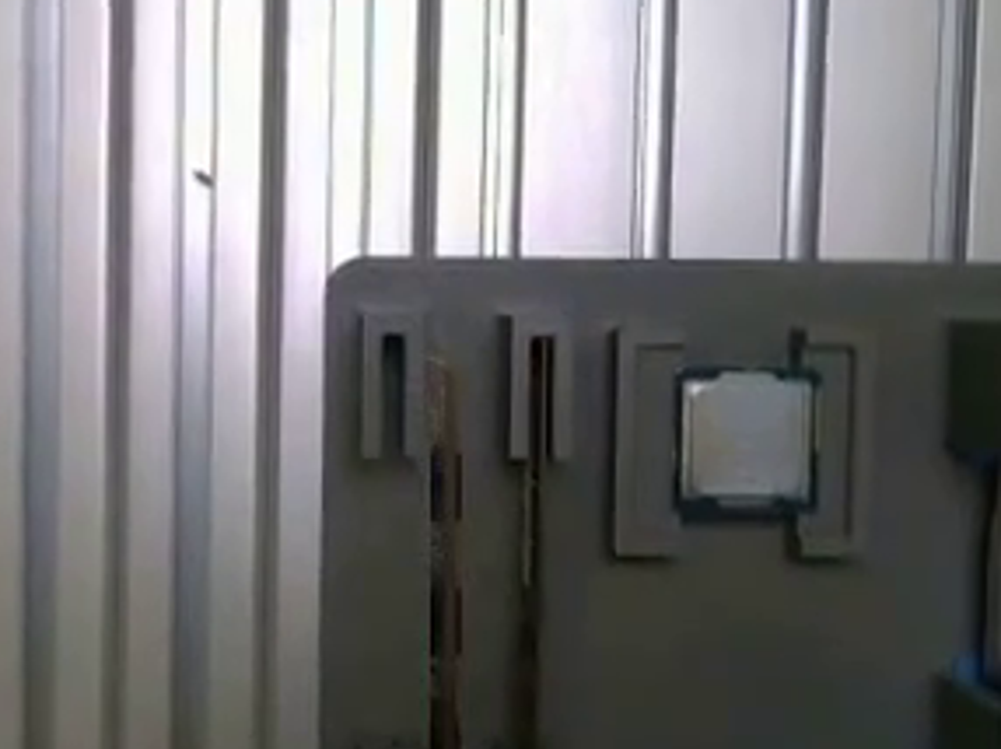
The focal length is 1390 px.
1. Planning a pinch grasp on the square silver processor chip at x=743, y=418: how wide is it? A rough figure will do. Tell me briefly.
That'd be about 3 centimeters.
